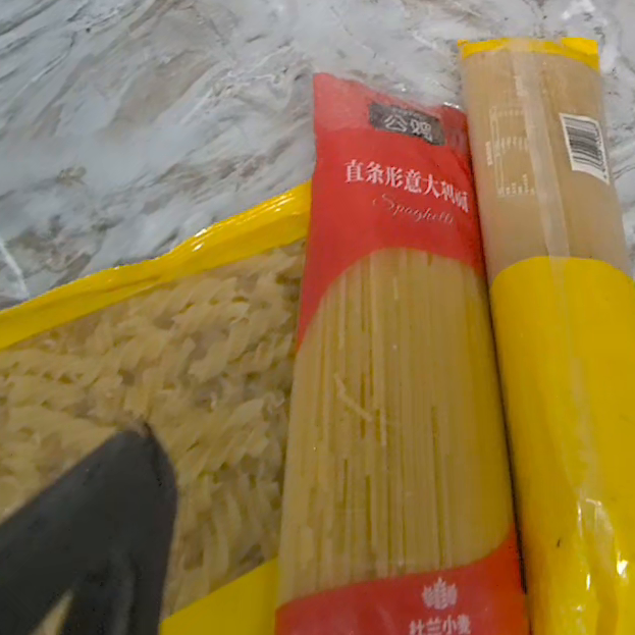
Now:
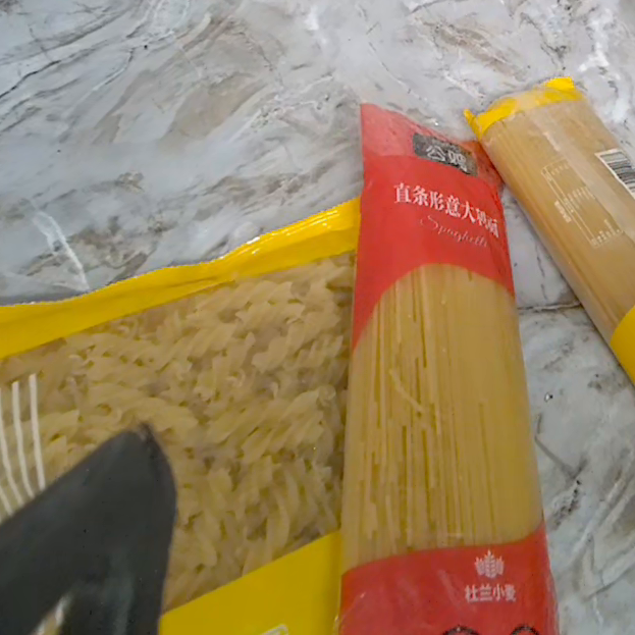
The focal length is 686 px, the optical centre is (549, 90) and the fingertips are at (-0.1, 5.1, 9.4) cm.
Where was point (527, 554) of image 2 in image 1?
[487, 577]
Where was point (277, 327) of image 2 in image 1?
[220, 329]
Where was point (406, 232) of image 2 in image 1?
[357, 216]
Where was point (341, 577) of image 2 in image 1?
[275, 614]
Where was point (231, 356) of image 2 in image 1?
[166, 366]
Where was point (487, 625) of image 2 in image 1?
out of view
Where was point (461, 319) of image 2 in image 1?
[416, 311]
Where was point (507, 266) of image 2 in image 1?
[477, 243]
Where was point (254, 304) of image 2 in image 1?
[194, 305]
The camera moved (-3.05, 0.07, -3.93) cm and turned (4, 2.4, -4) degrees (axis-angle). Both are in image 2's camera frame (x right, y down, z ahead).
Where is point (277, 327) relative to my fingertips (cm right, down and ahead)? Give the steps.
Same point in image 1: (220, 329)
Lens distortion: small
Without the rotation = (220, 329) rotated by (-4, -2.4, 4) degrees = (156, 364)
Disparity in x = 156 - 277 = -121 px
Pixels from centre = 156 - 549 = -393 px
Depth = (focal length * move right - pixels from centre * move ahead) / disparity = (686 * (-3.05) - (-393) * (-3.93)) / (-121) = (-2092.3 - 1544.49) / (-121) = -3636.79 / (-121) = 30.1 cm
Right of the camera ≈ -11.9 cm
Down from the camera ≈ 9.7 cm
From the fingertips = (right, down, depth) - fingertips = (-11.9, 9.7, 30.1) - (-0.1, 5.1, 9.4) = (-11.8, 4.6, 20.7) cm
Would the fingertips close on that exact spot? no
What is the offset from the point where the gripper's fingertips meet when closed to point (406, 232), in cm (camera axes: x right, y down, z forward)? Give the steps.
Same point in image 1: (357, 216)
Lens distortion: small
Without the rotation = (357, 216) rotated by (-4, -2.4, 4) degrees = (312, 253)
Disparity in x = 312 - 406 = -94 px
Pixels from centre = 312 - 549 = -237 px
Depth = (focal length * move right - pixels from centre * move ahead) / disparity = (686 * (-3.05) - (-237) * (-3.93)) / (-94) = (-2092.3 - 931.41) / (-94) = -3023.71 / (-94) = 32.2 cm
Right of the camera ≈ -6.7 cm
Down from the camera ≈ 6.2 cm
From the fingertips = (right, down, depth) - fingertips = (-6.7, 6.2, 32.2) - (-0.1, 5.1, 9.4) = (-6.6, 1.1, 22.8) cm
Would the fingertips close on that exact spot? no
